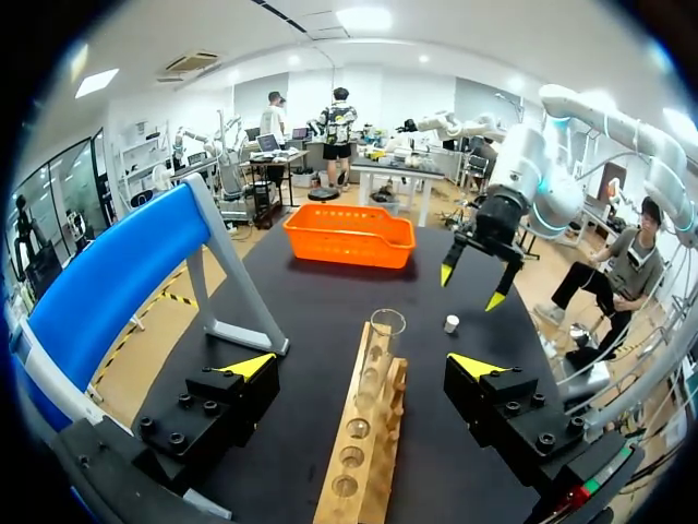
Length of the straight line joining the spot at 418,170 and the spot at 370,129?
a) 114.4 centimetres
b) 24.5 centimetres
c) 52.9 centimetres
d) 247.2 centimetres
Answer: d
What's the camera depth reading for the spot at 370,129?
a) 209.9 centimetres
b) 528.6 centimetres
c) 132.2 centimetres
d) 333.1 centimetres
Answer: d
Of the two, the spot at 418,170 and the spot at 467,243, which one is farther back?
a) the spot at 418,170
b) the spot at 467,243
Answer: a
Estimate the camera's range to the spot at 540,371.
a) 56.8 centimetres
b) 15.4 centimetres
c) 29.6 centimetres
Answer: c
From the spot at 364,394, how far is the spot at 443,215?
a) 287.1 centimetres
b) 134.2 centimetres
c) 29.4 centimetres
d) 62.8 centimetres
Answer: a
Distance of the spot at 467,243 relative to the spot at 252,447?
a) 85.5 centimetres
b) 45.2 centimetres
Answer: b
